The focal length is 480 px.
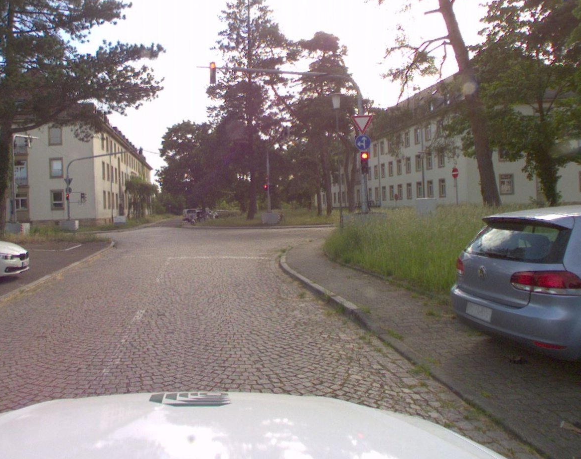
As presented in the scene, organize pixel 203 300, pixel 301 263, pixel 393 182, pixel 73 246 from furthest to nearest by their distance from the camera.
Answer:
pixel 393 182, pixel 73 246, pixel 301 263, pixel 203 300

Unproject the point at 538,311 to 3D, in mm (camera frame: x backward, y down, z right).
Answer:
(-4647, 669, 1981)

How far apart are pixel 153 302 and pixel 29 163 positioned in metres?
47.8

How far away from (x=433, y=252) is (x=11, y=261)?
8952 mm

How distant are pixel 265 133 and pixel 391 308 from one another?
121 ft

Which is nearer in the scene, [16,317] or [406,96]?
[16,317]

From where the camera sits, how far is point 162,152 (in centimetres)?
5952

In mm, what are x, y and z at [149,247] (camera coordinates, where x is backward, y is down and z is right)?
(-20002, 798, -6131)

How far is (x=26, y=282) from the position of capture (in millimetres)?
10665

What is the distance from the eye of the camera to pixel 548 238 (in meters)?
4.95

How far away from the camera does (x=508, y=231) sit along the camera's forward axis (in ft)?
18.3

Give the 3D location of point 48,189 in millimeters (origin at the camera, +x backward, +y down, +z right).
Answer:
(-47895, -4203, -26146)

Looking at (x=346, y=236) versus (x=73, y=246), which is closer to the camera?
(x=346, y=236)

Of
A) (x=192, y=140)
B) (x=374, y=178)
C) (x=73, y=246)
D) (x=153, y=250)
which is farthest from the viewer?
(x=374, y=178)

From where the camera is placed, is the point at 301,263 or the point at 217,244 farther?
the point at 217,244

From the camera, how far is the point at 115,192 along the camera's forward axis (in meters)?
61.7

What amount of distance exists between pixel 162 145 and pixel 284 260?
47.2 metres

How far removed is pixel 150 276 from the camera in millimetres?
11056

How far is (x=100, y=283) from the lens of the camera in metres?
10.1

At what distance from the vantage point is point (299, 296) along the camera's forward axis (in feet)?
29.4

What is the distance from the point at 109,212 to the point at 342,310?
54330 millimetres

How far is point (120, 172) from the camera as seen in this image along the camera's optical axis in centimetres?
6624

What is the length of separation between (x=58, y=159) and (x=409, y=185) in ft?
153
